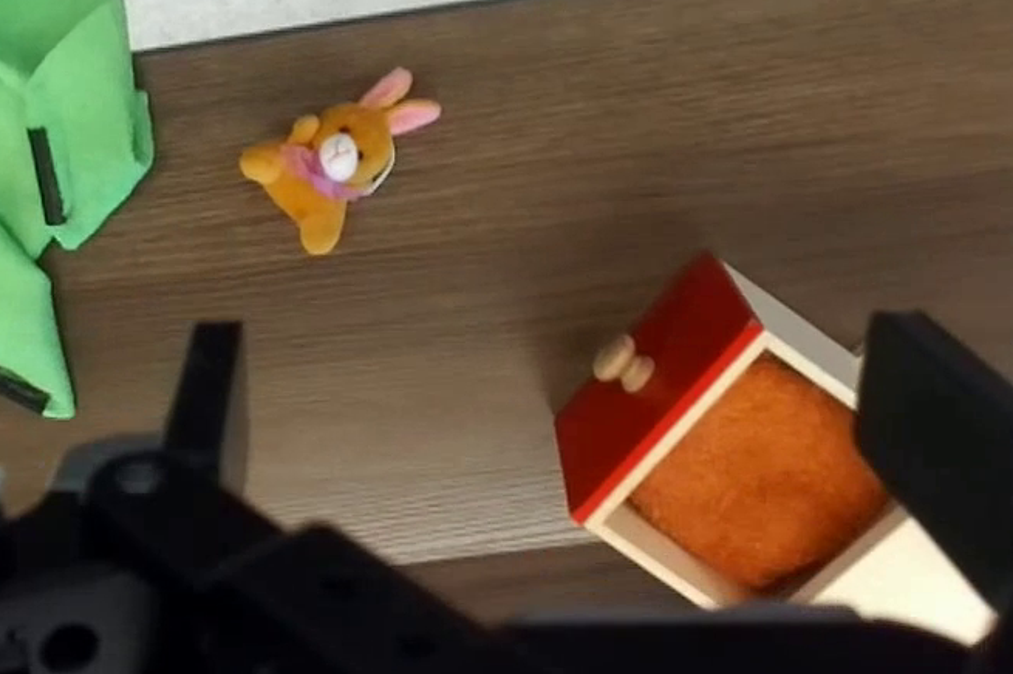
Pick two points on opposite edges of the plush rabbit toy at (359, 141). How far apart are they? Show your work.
Physical size ≈ 7.7 cm
Endpoints: (278, 208), (413, 99)
Size in the image = √((413 - 278)² + (208 - 99)²) = 174 px
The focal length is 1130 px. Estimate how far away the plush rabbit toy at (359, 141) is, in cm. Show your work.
Depth = focal length · physical size / size in the image = 1130 · 7.7 / 174 = 50.0 cm
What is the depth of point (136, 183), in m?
0.523
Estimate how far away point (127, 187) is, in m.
0.522
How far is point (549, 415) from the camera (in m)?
0.572
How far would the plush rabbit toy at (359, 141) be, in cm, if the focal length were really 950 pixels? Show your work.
Depth = focal length · physical size / size in the image = 950 · 7.7 / 174 = 42.0 cm
